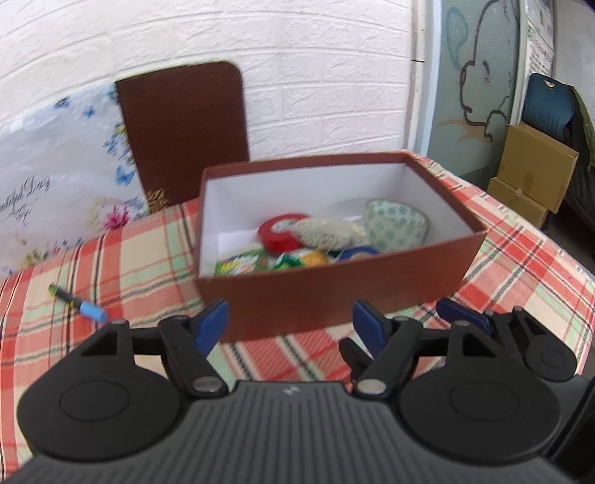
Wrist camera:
What's the distance from my viewpoint to the pen located at (79, 305), in centimetres? Round it. Digits only.
27
What's the camera-distance offset of the spot at pixel (461, 35) beyond the tablecloth located at (130, 268), in centimetres? Round it. Digits only.
27
Check: the box located at (335, 294) nearer than 50cm to camera?
yes
How much farther than the spot at pixel (71, 143) is the spot at pixel (372, 41) from the camera, in centimetres? Round it. Digits only.
20
The spot at pixel (409, 442) vs the spot at pixel (516, 332): is the first one nearer the camera?
yes
How much distance separates the camera from the spot at pixel (86, 186), in centimetres? Round it. Digits only.
36
